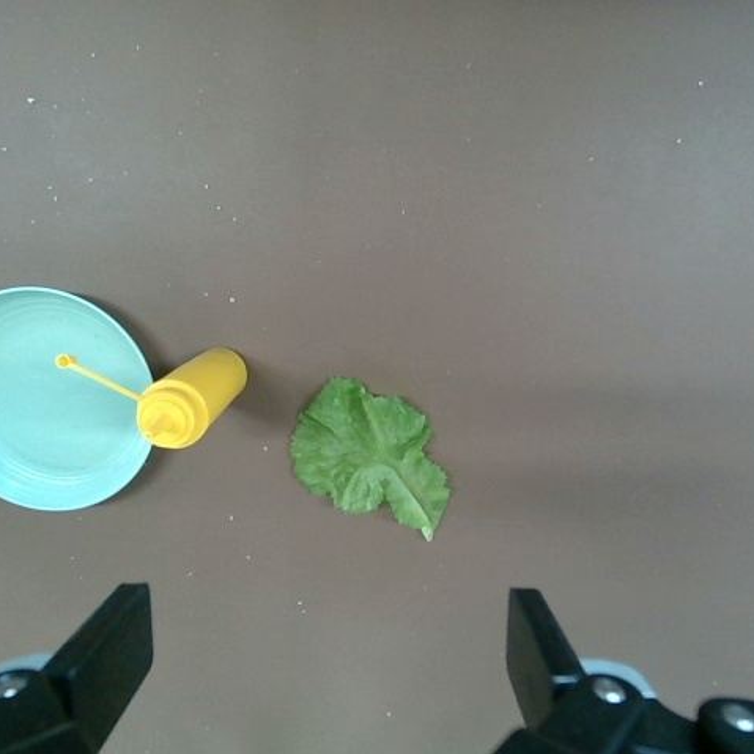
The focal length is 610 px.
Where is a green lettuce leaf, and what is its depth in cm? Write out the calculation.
Position in the image: (359, 441)
Edge pixels: (298, 424), (446, 484)
Size in the image = sqrt((446 - 298)**2 + (484 - 424)**2) = 160 px
Real size ~ 14.4 cm
Depth = focal length * real size / size in the image = 610 * 14.4 / 160 = 54.9 cm
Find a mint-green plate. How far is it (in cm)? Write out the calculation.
Position in the image: (48, 439)
Edge pixels: (37, 507), (42, 288)
Size in the image = sqrt((42 - 37)**2 + (507 - 288)**2) = 219 px
Real size ~ 19.6 cm
Depth = focal length * real size / size in the image = 610 * 19.6 / 219 = 54.6 cm
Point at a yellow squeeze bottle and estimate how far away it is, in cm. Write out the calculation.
Position in the image: (180, 405)
Edge pixels: (169, 373), (215, 419)
Size in the image = sqrt((215 - 169)**2 + (419 - 373)**2) = 65 px
Real size ~ 4.4 cm
Depth = focal length * real size / size in the image = 610 * 4.4 / 65 = 41.3 cm
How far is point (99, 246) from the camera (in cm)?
51.7
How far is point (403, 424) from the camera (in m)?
0.537
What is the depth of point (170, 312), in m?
0.528
